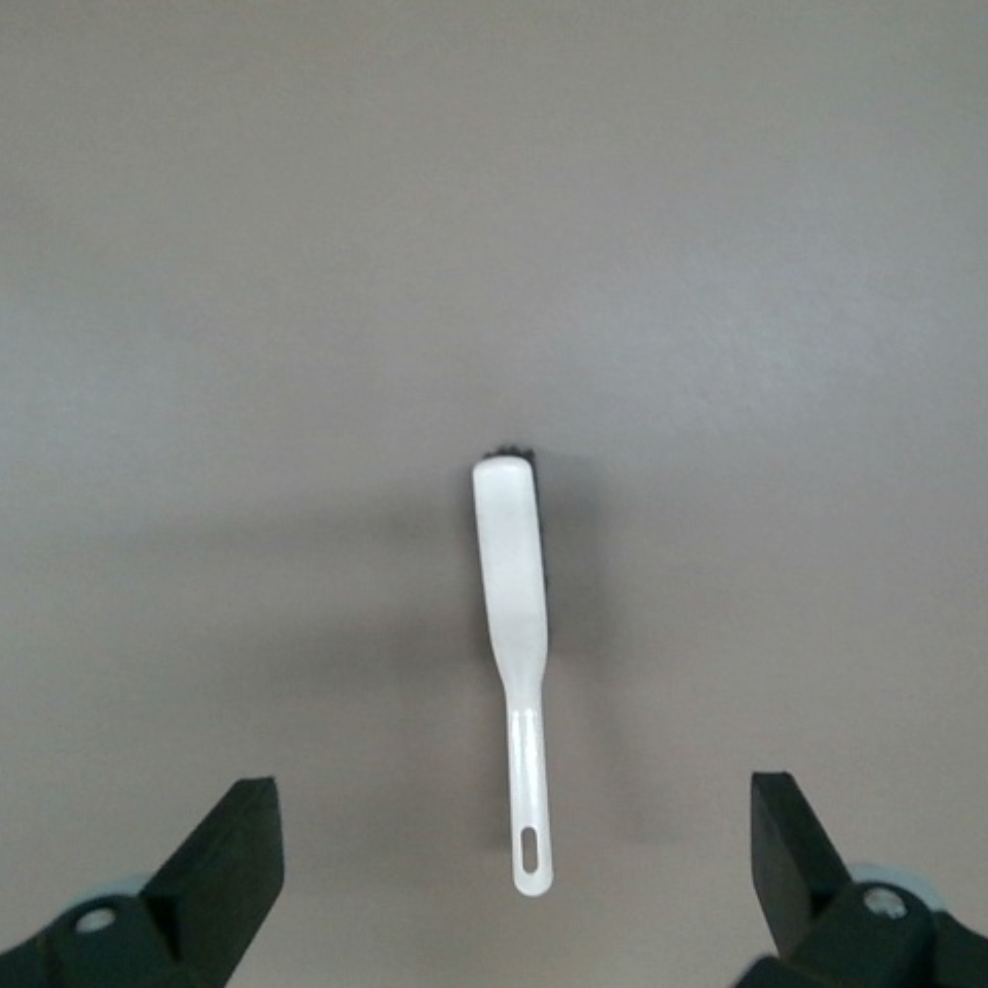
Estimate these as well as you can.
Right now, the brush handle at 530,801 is 364 millimeters from the gripper tips.
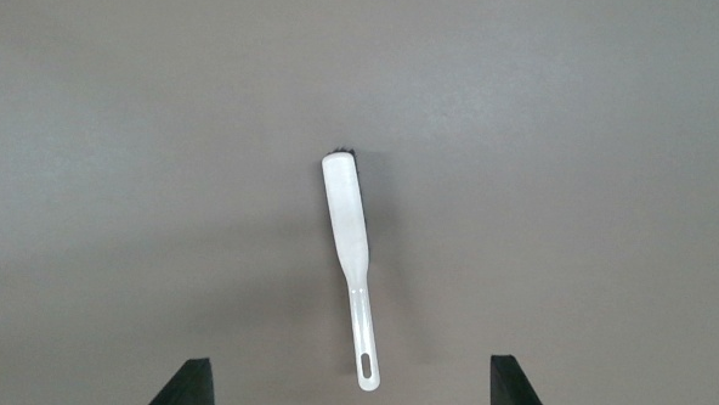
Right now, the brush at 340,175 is 390 millimeters from the gripper tips.
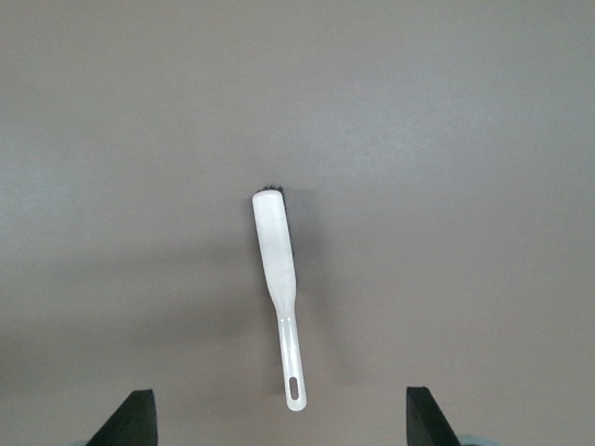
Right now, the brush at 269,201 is 373 millimeters from the gripper tips.
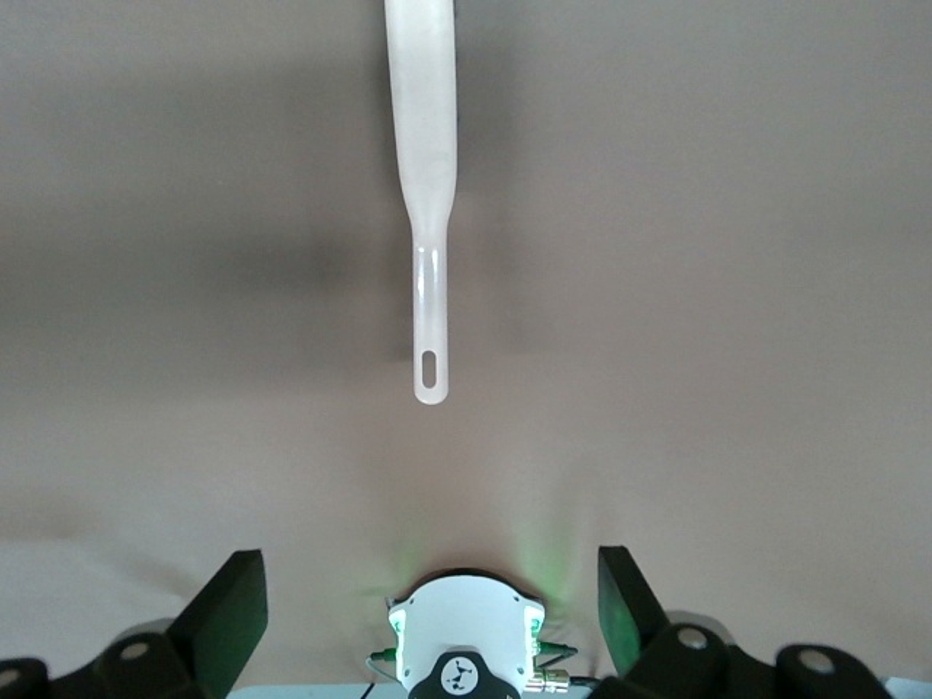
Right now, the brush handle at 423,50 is 276 millimeters from the gripper tips.
